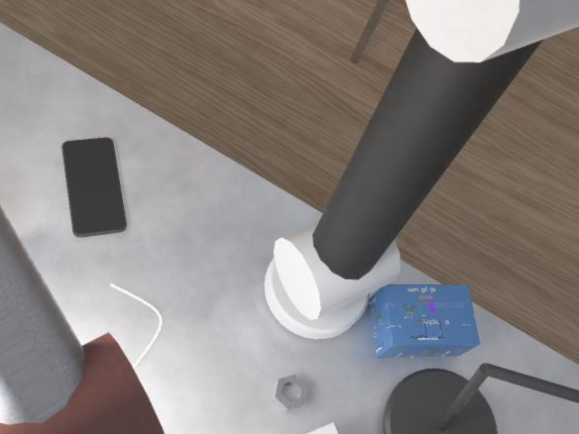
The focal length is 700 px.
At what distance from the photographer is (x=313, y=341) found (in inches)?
36.33

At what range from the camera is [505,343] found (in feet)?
3.23

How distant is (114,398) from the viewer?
12.80 inches

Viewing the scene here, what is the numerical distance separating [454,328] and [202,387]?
330mm

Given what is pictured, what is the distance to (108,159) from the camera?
0.96 metres

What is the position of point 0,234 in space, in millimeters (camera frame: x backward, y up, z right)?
(-310, -8, -129)

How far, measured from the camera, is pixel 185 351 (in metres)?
0.88

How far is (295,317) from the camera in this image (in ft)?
2.93

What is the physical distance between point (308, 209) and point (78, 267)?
0.33 metres

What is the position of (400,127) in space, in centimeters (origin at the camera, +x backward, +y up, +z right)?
(-56.4, 7.2, 8.9)

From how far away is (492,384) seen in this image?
95.2cm

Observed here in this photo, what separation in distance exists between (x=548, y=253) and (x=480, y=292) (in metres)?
0.25

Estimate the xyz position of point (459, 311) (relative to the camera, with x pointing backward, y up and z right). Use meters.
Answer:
(-0.917, -0.124, 0.222)

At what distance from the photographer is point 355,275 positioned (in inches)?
31.52

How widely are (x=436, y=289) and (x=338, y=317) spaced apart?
0.14 metres

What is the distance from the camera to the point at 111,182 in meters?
0.95

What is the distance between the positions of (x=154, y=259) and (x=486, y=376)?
451mm
